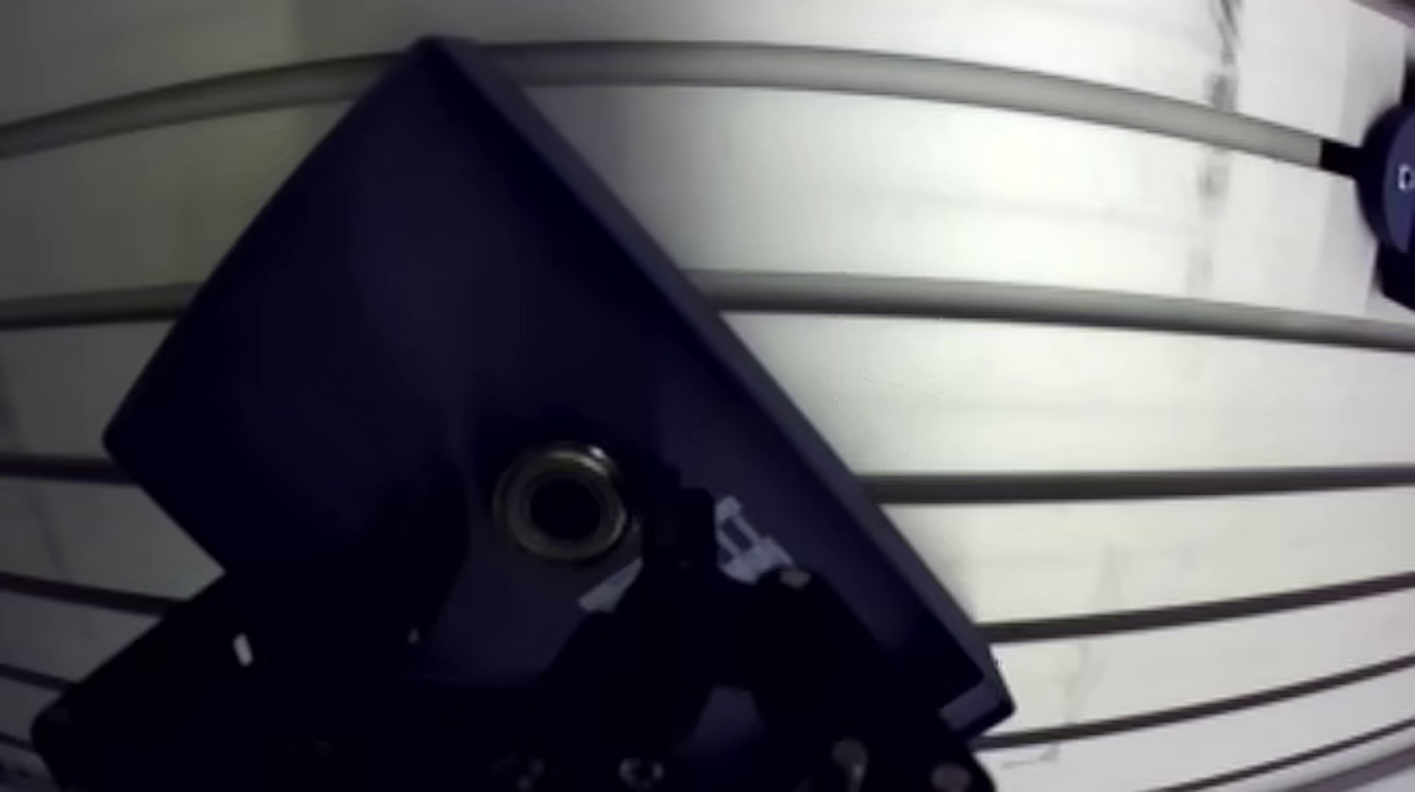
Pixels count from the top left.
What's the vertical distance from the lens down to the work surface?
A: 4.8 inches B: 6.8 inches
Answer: B
